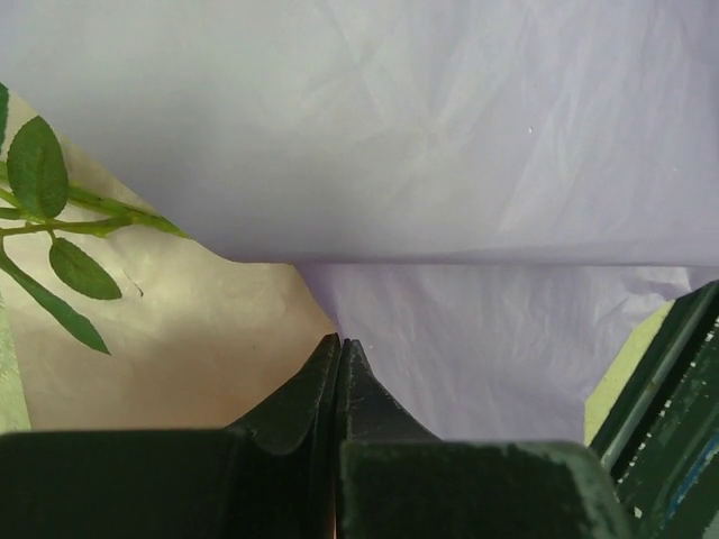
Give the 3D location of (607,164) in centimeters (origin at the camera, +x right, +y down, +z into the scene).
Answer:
(12.3, -5.5, 22.1)

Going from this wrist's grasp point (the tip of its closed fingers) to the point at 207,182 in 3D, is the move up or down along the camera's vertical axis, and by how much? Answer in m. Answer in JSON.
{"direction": "up", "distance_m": 0.062}

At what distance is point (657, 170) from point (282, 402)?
229mm

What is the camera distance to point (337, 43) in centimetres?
18.3

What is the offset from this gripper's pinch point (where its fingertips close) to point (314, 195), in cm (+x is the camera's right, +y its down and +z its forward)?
(-1.5, -5.8, 4.4)

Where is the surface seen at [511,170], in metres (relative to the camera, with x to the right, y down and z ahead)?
(0.071, -0.051, 0.215)

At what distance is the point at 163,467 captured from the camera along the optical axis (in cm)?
3.2

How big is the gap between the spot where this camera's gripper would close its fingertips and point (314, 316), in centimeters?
6.9

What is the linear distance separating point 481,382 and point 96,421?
0.196m

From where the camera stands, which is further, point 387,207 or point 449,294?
point 449,294

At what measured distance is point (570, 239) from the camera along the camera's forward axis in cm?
22.5

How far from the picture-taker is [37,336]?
0.605 ft

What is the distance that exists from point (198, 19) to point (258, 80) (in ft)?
0.099

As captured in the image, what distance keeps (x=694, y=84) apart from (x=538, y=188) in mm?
96

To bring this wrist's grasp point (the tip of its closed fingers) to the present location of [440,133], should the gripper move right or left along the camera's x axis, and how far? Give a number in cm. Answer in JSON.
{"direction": "right", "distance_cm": 4.3}

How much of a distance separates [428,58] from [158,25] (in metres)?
0.110

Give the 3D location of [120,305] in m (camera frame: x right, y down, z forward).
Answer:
(-0.108, 0.014, 0.190)

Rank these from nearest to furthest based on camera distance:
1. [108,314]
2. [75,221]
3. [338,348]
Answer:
[338,348]
[75,221]
[108,314]

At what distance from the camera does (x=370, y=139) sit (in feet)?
0.640

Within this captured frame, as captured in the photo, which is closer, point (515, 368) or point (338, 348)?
point (338, 348)

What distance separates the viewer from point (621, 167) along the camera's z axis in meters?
0.222

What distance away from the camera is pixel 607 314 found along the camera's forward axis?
25.9 centimetres

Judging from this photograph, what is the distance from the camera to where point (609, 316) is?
260 mm

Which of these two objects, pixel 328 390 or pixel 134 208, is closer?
pixel 328 390

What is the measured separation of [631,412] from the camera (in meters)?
0.296

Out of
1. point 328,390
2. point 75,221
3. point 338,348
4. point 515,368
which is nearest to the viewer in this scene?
point 328,390

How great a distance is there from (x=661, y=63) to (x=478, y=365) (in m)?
0.179
